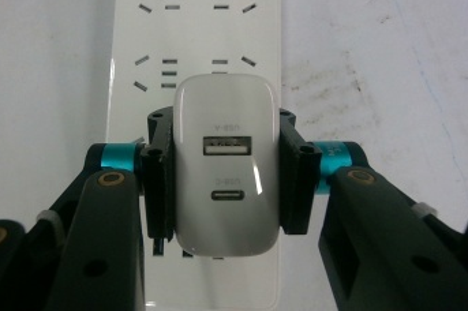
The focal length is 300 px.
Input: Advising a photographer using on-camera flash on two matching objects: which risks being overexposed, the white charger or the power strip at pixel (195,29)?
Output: The white charger.
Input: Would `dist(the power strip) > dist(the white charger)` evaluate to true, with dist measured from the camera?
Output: Yes.
